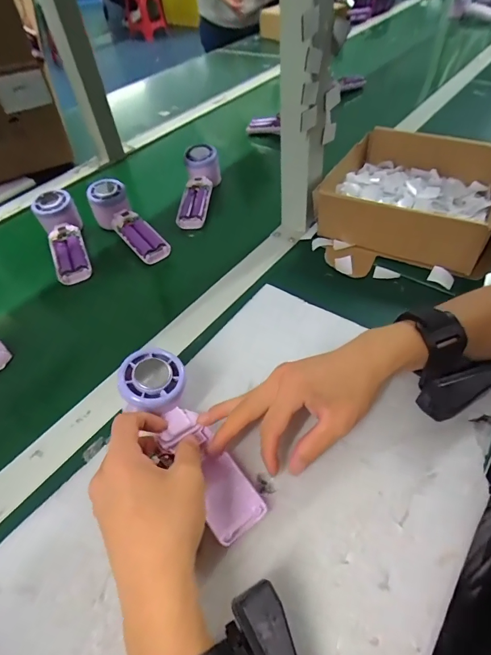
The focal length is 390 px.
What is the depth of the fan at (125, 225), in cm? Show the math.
Edges: (94, 182), (156, 263)
True size ≈ 15.1 cm
Size in the image = √((156 − 94)² + (263 − 182)²) = 102 px
Distance = focal length × true size / size in the image = 390 × 15.1 / 102 = 57.7 cm
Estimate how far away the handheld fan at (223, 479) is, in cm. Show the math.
Edges: (134, 351), (242, 533)
True size ≈ 17.5 cm
Size in the image = √((242 − 134)² + (533 − 351)²) = 212 px
Distance = focal length × true size / size in the image = 390 × 17.5 / 212 = 32.2 cm
